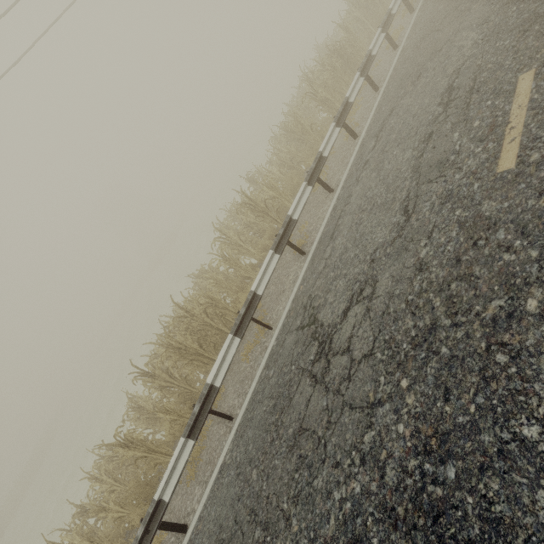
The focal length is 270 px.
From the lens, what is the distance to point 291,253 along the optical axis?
755 cm

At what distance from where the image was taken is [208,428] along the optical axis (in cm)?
630

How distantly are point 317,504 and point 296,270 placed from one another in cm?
455

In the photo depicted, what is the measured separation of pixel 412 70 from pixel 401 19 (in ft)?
19.4

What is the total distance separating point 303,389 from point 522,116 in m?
4.68

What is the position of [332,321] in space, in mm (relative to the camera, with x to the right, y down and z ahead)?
(979, 801, 4383)

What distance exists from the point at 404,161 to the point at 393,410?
4.29 m

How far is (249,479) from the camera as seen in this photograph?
162 inches

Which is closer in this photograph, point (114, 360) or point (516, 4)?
point (516, 4)

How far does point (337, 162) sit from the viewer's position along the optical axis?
8.17 metres

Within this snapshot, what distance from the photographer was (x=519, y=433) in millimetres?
2041

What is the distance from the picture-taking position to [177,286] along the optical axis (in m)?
26.1

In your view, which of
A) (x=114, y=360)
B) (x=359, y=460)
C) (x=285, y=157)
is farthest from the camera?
(x=114, y=360)

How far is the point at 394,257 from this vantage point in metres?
3.97

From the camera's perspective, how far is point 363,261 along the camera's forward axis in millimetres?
4523

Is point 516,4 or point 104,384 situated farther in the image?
point 104,384

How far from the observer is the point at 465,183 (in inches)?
143

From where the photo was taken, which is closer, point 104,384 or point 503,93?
point 503,93

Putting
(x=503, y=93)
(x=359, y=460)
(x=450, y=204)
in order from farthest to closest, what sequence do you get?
1. (x=503, y=93)
2. (x=450, y=204)
3. (x=359, y=460)

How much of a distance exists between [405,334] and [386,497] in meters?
1.60

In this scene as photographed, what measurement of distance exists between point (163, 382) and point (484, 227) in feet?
24.9

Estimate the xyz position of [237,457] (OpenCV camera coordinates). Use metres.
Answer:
(-0.59, 3.17, 4.64)
